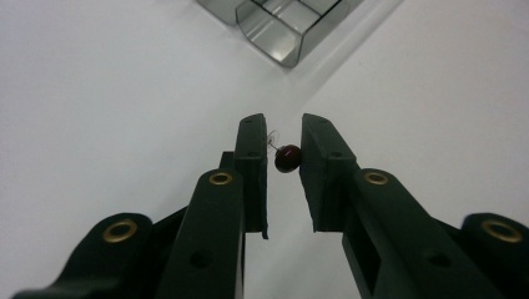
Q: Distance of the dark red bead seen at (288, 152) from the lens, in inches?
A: Somewhere near 4.2 inches.
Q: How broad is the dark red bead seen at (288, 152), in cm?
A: I'd estimate 1.0 centimetres.
